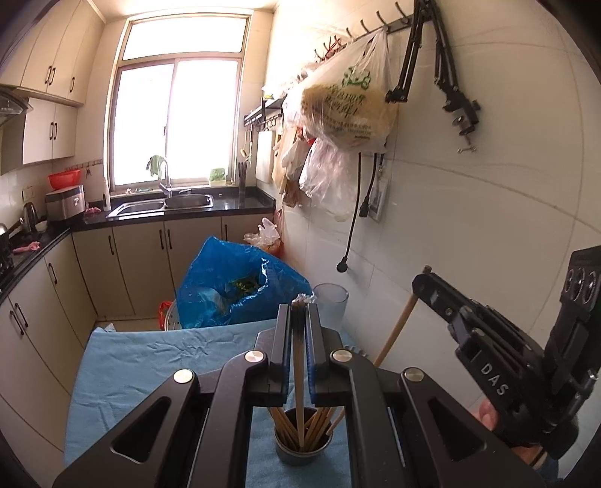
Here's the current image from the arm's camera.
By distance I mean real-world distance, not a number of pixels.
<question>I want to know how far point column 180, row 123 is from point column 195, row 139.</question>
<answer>0.20 m</answer>
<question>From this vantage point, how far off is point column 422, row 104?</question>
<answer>0.39 m</answer>
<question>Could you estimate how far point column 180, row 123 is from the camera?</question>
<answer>1.49 m</answer>
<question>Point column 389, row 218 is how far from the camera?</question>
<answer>0.56 m</answer>
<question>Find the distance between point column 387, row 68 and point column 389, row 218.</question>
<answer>0.40 m</answer>
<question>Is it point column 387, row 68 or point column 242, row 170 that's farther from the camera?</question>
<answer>point column 242, row 170</answer>
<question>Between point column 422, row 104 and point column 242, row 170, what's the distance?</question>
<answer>1.51 m</answer>
